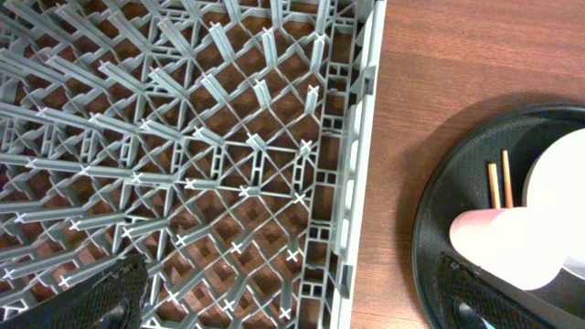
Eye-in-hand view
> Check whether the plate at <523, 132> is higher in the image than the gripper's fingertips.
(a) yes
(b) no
a
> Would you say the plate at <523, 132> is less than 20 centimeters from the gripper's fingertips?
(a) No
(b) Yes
a
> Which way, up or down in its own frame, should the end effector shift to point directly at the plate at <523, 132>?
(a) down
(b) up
a
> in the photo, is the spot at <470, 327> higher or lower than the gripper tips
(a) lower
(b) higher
a
